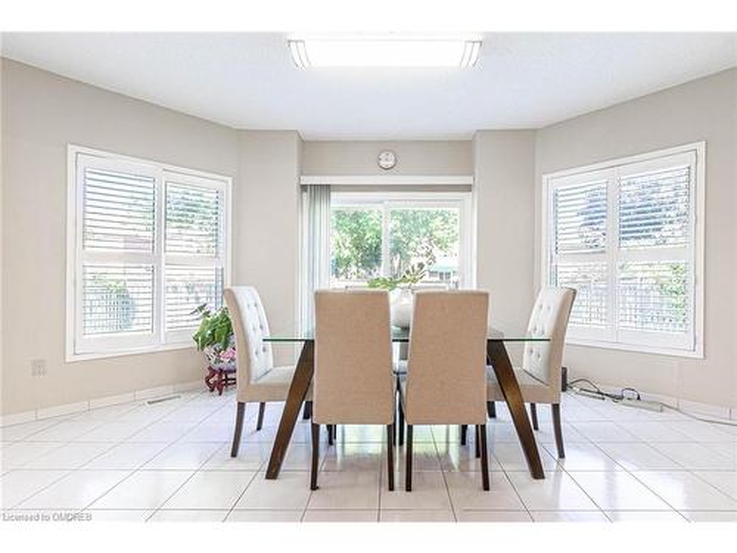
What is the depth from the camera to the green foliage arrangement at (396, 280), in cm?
285.4
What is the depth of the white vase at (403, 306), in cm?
273.4
